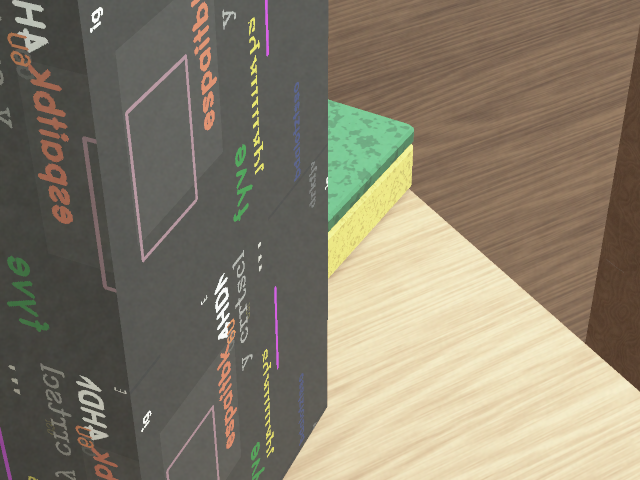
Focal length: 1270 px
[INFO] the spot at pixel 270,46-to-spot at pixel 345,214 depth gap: 0.142 meters.
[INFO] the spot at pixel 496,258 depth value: 1.448 meters.
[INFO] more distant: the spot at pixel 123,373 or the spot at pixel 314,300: The spot at pixel 314,300.
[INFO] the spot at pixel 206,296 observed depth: 0.259 meters.
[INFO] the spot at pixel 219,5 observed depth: 0.231 meters.
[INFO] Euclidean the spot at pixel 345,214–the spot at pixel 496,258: 1.067 meters.
